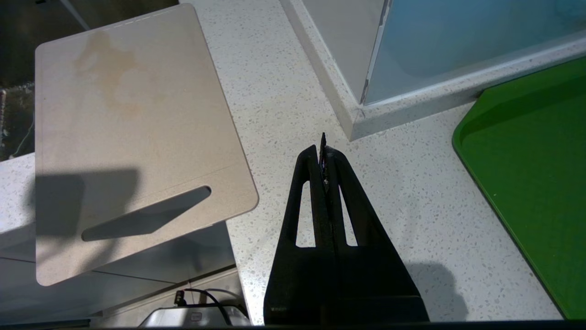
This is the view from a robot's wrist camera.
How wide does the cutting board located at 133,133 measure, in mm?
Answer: 247 mm, roughly.
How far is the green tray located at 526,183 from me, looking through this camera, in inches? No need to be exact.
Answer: The green tray located at 526,183 sits about 13 in away.
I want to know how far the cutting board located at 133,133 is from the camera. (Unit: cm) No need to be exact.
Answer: The depth is 38 cm.
